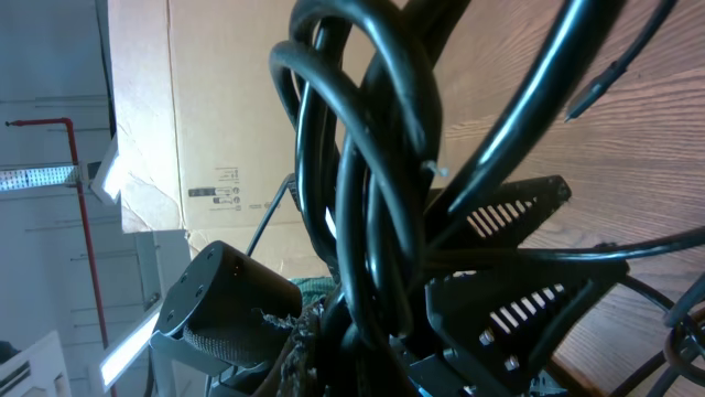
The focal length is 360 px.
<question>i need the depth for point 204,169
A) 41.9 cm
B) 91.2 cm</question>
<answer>B</answer>
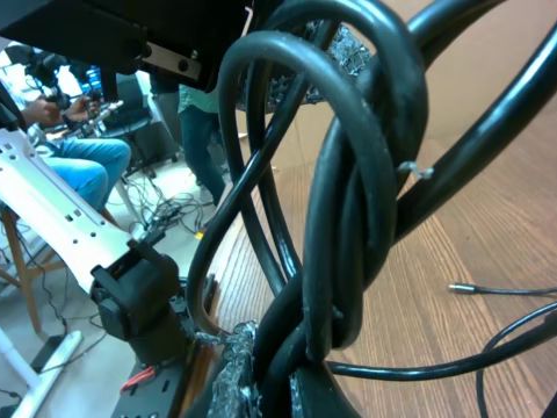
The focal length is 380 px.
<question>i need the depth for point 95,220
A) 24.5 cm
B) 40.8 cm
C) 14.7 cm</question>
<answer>B</answer>
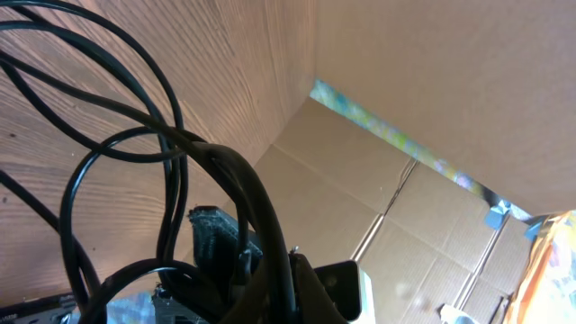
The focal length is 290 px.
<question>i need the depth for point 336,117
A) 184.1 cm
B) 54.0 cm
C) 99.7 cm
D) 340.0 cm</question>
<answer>C</answer>
